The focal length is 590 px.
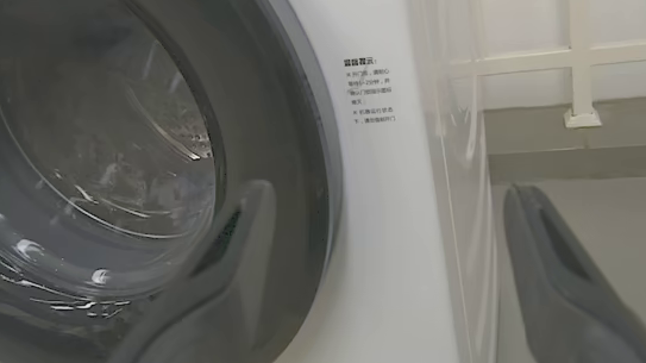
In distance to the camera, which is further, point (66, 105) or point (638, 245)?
point (638, 245)

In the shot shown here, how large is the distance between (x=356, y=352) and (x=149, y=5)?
314 millimetres

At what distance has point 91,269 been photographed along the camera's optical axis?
580mm

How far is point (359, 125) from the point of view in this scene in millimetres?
402

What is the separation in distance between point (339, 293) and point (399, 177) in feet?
0.38

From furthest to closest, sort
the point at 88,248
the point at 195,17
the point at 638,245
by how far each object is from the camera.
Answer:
the point at 638,245 → the point at 88,248 → the point at 195,17

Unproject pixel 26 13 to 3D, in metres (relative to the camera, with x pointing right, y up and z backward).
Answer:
(-0.240, 0.136, -0.484)

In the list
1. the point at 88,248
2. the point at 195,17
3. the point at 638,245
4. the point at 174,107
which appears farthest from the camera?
the point at 638,245

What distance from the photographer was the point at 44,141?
553 mm

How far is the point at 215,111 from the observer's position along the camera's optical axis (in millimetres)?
402

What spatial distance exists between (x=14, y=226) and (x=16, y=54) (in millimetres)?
172

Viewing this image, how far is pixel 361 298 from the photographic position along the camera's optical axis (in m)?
0.47

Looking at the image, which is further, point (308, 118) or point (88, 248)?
point (88, 248)

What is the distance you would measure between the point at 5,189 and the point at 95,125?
139 millimetres

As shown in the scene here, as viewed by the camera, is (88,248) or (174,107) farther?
(88,248)

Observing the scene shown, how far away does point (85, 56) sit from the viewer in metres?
0.49

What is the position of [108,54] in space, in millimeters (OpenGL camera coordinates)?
(-174, 103, -483)

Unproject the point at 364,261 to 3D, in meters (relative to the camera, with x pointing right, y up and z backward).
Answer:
(0.032, -0.062, -0.449)

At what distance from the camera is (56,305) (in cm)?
56.2

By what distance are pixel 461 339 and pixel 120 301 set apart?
0.982 ft

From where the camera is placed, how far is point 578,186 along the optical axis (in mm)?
1162

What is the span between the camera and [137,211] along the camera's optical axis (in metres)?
0.55

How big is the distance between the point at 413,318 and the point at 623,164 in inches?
35.00
